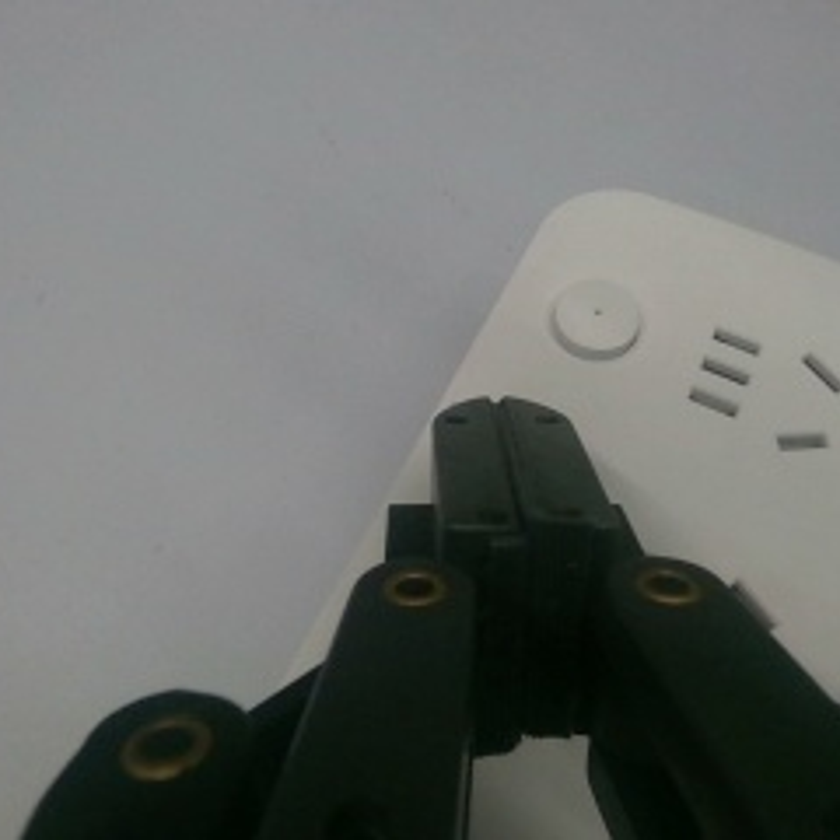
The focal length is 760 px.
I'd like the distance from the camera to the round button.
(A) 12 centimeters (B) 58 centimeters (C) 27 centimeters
A
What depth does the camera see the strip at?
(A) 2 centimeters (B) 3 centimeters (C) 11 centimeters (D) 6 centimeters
C
